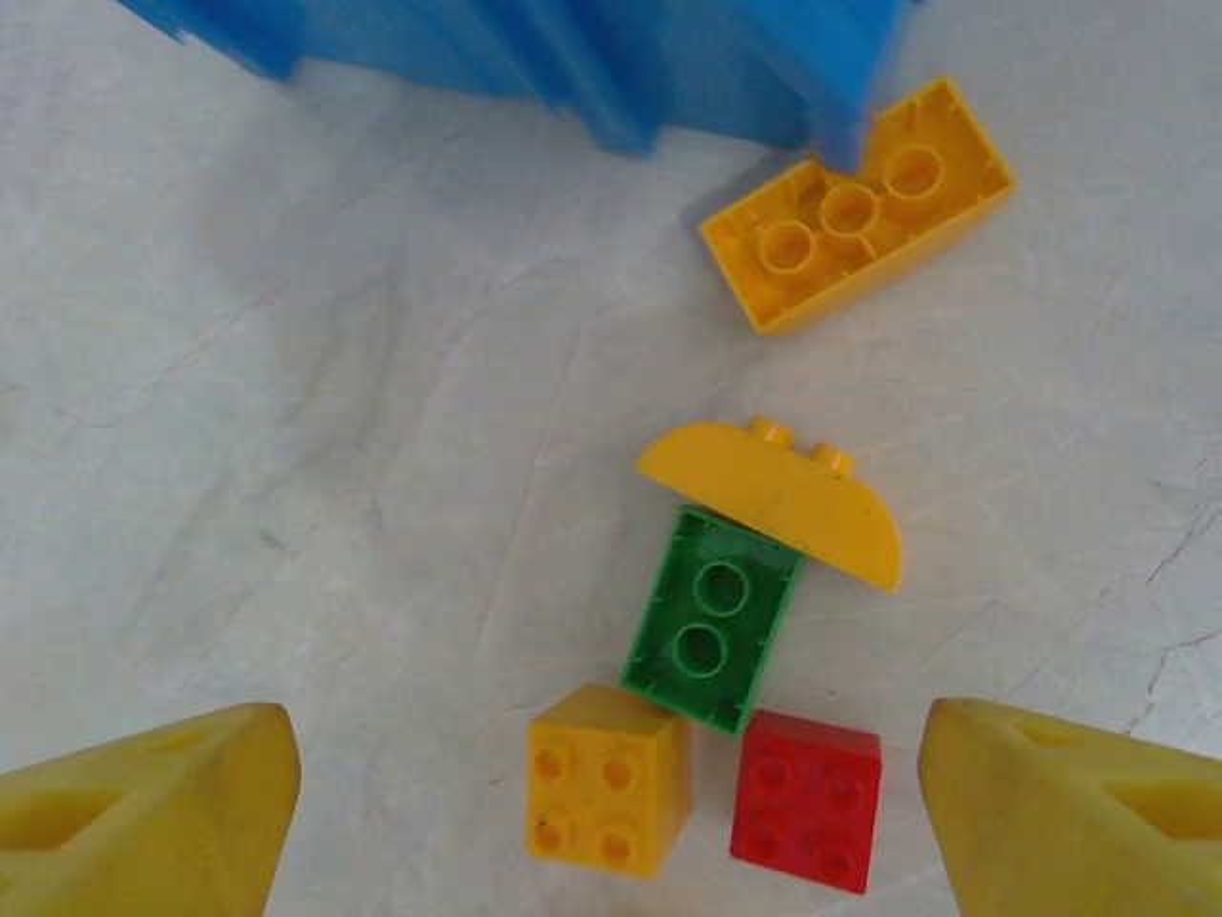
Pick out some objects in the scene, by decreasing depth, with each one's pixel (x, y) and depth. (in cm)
1. green toy brick: [701, 648]; 18.8 cm
2. yellow toy brick: [797, 249]; 18.1 cm
3. red toy brick: [806, 799]; 17.3 cm
4. yellow toy brick: [610, 768]; 16.8 cm
5. yellow curved toy block: [814, 505]; 16.3 cm
6. blue plastic bin: [781, 73]; 13.8 cm

